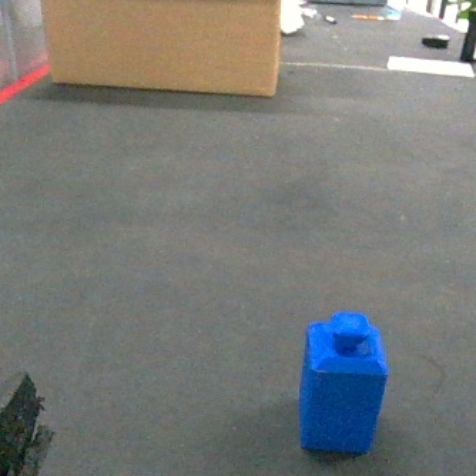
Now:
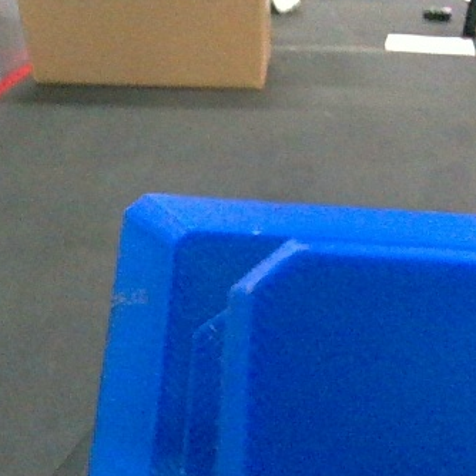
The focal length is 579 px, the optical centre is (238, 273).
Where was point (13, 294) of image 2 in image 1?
[48, 258]
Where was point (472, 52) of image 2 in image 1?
[470, 74]
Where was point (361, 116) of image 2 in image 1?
[369, 122]
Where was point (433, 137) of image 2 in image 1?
[439, 143]
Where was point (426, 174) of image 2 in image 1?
[435, 173]
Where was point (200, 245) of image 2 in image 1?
moved
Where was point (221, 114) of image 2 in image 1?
[235, 116]
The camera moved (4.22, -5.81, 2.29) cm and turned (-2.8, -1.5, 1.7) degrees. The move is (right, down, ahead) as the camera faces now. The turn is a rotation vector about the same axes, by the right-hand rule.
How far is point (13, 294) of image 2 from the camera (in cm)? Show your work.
Same point in image 1: (48, 258)
Lens distortion: small
Corrected for the turn = (48, 258) rotated by (2.8, 1.5, -1.7) degrees = (63, 235)
Shift in y = 235 − 294 = -59 px
Pixels from centre = 235 − 273 = -38 px
Depth = (focal length × move down − pixels from centre × move ahead) ÷ shift = (579 × (-5.81) − (-38) × 2.29) ÷ (-59) = (-3363.99 − (-87.02)) ÷ (-59) = -3276.97 ÷ (-59) = 55.5 cm
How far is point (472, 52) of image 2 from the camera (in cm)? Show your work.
Same point in image 1: (470, 74)
Lens distortion: small
Corrected for the turn = (470, 74) rotated by (2.8, 1.5, -1.7) degrees = (486, 32)
Shift in y = 32 − 52 = -20 px
Pixels from centre = 32 − 273 = -241 px
Depth = (focal length × move down − pixels from centre × move ahead) ÷ shift = (579 × (-5.81) − (-241) × 2.29) ÷ (-20) = (-3363.99 − (-551.89)) ÷ (-20) = -2812.1 ÷ (-20) = 140.6 cm
